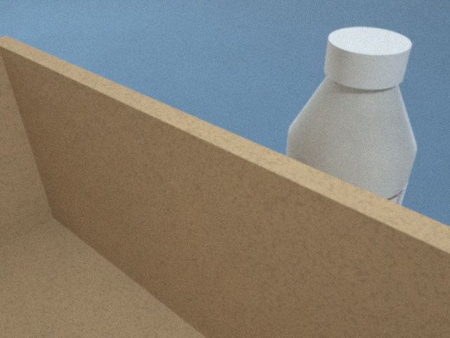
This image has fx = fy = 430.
How far is it from the spot at (119, 274) over to the spot at (266, 158) (centimeters)? Answer in a sentence.
Answer:
The actual distance between the spot at (119, 274) and the spot at (266, 158) is close to 14.9 centimeters.
Camera-wise, the spot at (379, 122) or the spot at (270, 193), which is closer? Answer in a sentence.
Answer:
Measured from the camera, the closer of the spot at (379, 122) and the spot at (270, 193) is the spot at (270, 193).
Report the depth value at the spot at (119, 274). Measure in centimeters. Answer in a sentence.
Answer:
The estimated depth of the spot at (119, 274) from the camera is 24.8 centimeters.
